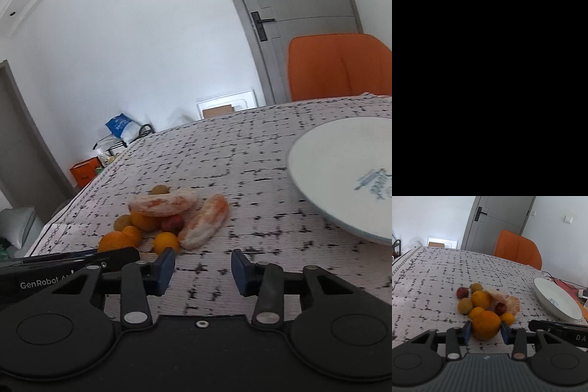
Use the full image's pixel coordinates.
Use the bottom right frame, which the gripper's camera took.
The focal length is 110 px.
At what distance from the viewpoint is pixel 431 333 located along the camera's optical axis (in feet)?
0.265

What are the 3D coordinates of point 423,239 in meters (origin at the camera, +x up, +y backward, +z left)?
(0.819, -1.312, 0.971)

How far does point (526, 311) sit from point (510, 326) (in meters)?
0.073

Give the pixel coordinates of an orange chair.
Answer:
(517, 250)

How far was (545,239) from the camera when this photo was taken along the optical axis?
1165 mm

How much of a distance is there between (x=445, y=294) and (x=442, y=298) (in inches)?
0.44

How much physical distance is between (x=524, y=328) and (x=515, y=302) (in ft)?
0.193

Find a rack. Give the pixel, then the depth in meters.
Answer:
[400, 247], 1.206 meters

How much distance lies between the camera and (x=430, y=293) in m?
0.197

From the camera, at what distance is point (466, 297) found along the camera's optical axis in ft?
0.706

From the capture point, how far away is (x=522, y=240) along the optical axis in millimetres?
831

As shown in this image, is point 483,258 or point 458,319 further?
point 483,258

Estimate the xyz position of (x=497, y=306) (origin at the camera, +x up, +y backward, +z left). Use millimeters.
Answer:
(-23, -205, -14)

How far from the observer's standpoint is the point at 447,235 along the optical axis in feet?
4.565

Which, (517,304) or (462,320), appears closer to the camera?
(462,320)

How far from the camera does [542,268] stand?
123.6 centimetres

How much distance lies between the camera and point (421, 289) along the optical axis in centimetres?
19.2

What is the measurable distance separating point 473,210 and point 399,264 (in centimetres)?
148.3

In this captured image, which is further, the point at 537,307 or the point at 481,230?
the point at 481,230
